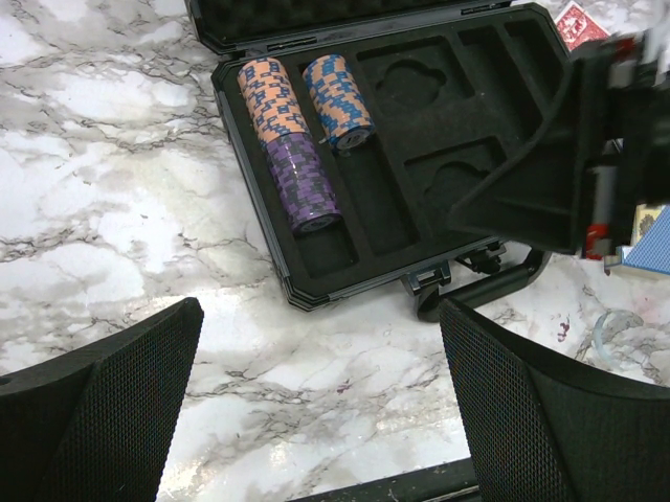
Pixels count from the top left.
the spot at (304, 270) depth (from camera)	30 cm
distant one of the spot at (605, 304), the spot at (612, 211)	the spot at (605, 304)
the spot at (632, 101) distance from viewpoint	16 cm
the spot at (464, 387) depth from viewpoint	12 cm
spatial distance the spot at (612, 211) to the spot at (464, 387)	13 cm
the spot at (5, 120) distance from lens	34 cm
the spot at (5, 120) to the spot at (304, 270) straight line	28 cm
